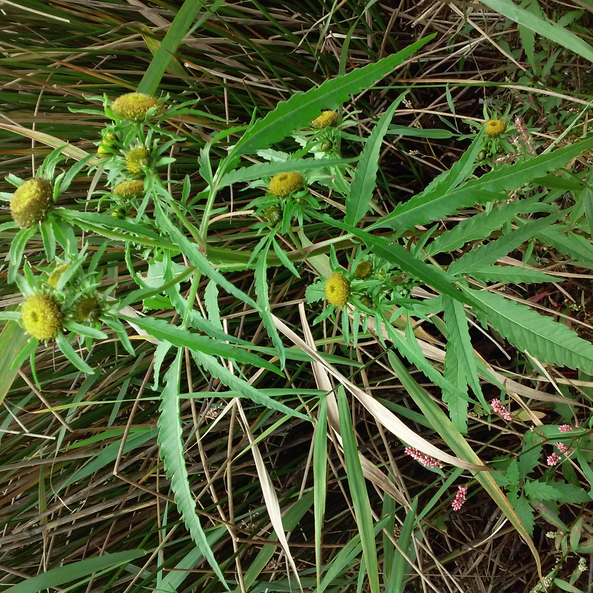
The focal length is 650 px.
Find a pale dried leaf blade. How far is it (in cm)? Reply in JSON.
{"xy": [380, 409], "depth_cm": 34.4}
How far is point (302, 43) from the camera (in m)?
0.50
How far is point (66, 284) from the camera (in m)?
0.24
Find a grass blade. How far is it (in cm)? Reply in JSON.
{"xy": [460, 448], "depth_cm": 34.4}
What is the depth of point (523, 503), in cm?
39.7
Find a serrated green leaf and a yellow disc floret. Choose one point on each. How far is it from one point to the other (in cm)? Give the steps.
Serrated green leaf: at (483, 187), depth ~ 25.0 cm
Yellow disc floret: at (31, 202), depth ~ 24.3 cm
Gap across the image ~ 17.0 cm
Depth gap = 25.0 - 24.3 = 0.7 cm
Total distance = sqrt(gap across the image**2 + depth gap**2) = sqrt(17.0**2 + 0.7**2) = 17.0 cm
